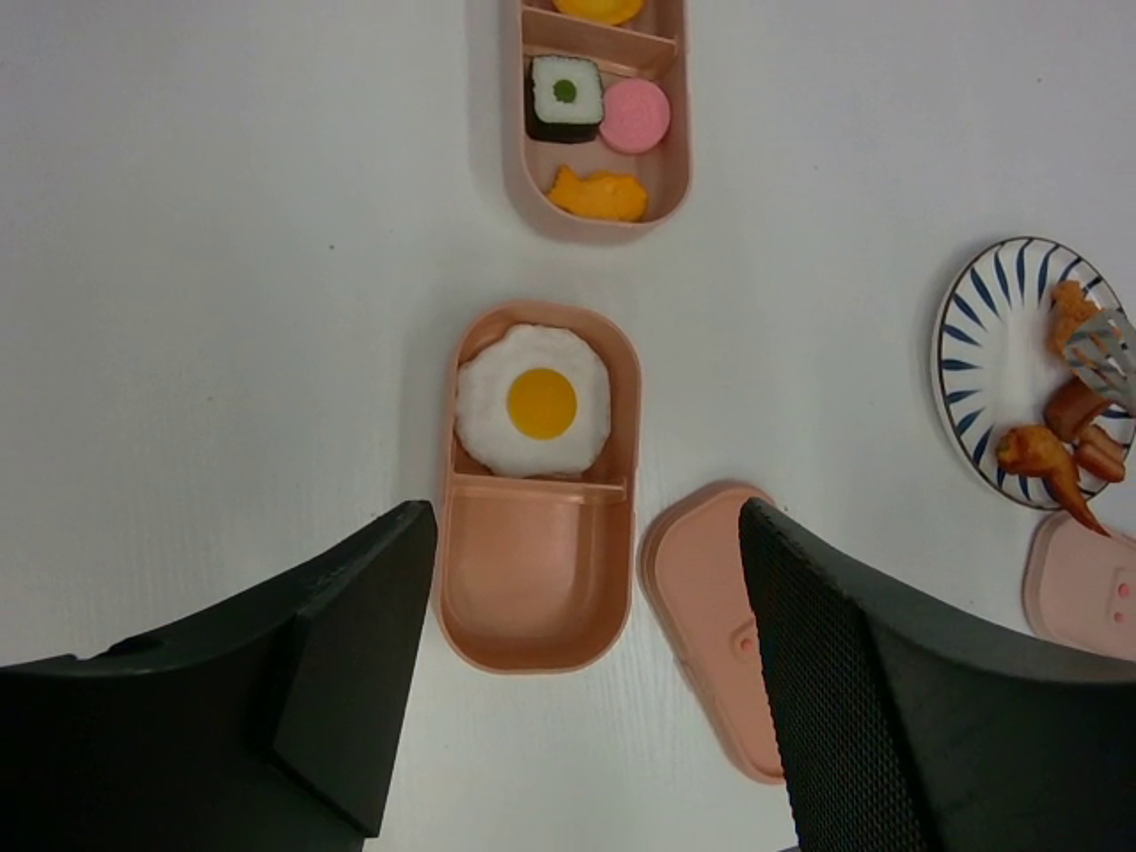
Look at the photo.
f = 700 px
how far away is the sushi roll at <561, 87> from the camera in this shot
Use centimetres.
38.7
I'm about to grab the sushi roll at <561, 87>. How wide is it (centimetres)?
4.3
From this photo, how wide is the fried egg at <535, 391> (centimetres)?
8.6
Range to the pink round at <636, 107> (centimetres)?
40.6
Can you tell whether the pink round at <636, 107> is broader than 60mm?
no
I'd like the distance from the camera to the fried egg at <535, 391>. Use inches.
15.1
